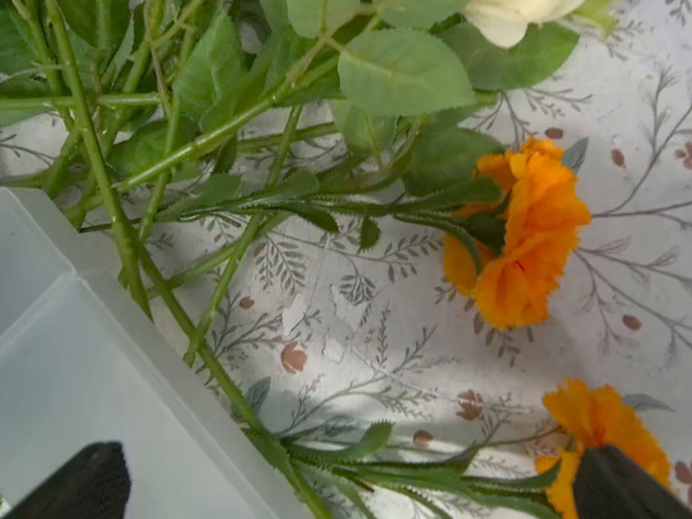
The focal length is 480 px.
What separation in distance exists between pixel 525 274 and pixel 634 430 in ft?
0.193

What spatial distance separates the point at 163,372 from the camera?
0.184 m

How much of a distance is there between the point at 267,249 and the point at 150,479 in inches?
3.88

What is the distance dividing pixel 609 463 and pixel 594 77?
19.1 cm

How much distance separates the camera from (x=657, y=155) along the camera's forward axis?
22.2 cm

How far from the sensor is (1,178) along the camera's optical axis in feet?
0.806

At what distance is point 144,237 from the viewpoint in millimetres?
209

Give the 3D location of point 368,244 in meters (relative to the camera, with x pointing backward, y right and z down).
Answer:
(-0.228, 0.011, -0.008)

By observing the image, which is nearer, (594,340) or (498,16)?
(498,16)

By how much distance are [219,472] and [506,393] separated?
0.405 feet

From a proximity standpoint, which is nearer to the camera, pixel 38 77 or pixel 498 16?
pixel 498 16

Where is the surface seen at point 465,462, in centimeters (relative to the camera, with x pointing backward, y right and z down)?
(-21.0, 4.9, 7.6)

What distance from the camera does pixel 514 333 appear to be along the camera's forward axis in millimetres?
223

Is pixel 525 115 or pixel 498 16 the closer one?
pixel 498 16

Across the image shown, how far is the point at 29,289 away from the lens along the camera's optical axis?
17.5 cm

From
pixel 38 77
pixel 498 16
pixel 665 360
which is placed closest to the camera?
pixel 498 16

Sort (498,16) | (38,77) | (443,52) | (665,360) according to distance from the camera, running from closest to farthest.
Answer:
1. (443,52)
2. (498,16)
3. (665,360)
4. (38,77)

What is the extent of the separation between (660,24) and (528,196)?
0.432 feet

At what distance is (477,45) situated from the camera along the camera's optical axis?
0.681ft

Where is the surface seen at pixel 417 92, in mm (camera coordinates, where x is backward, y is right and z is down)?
(-167, 26, -57)

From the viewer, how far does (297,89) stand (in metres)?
0.193

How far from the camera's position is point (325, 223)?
0.213 metres

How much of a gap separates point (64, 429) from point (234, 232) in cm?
9.9
